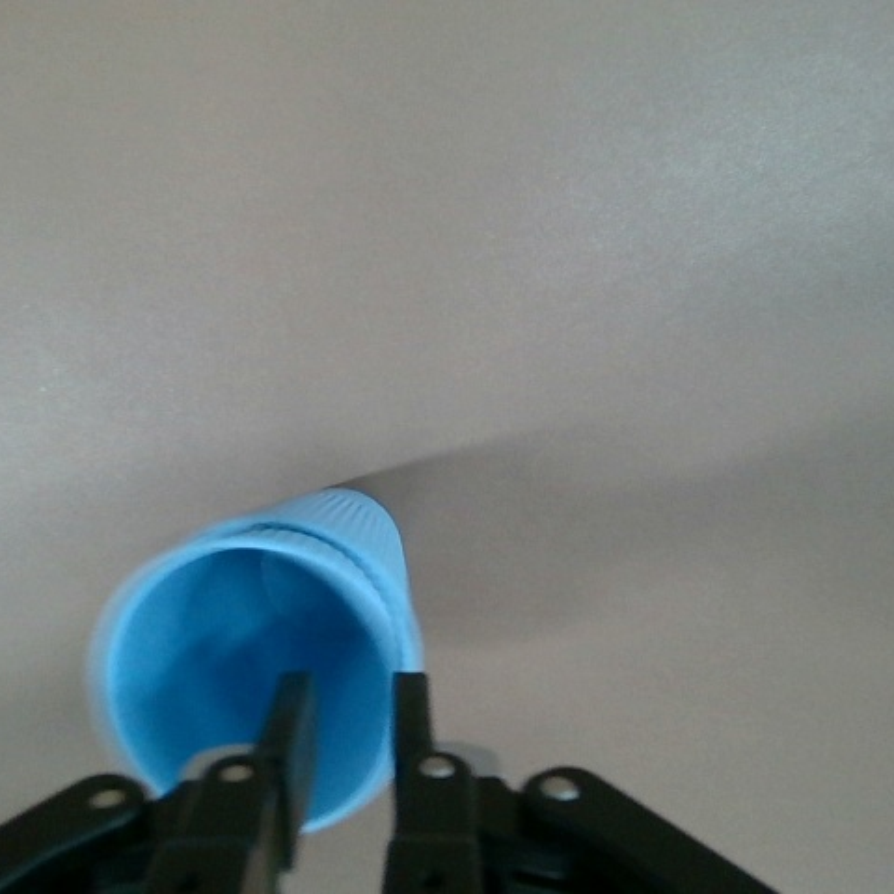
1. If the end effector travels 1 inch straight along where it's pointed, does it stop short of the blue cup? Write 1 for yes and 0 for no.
1
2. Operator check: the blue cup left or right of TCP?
Left.
